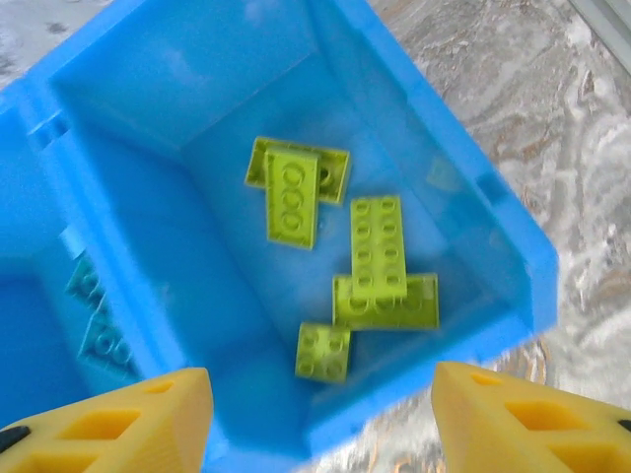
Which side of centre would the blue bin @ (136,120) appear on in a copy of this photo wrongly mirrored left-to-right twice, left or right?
left
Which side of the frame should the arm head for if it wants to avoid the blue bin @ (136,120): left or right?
right
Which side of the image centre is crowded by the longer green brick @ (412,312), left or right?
right
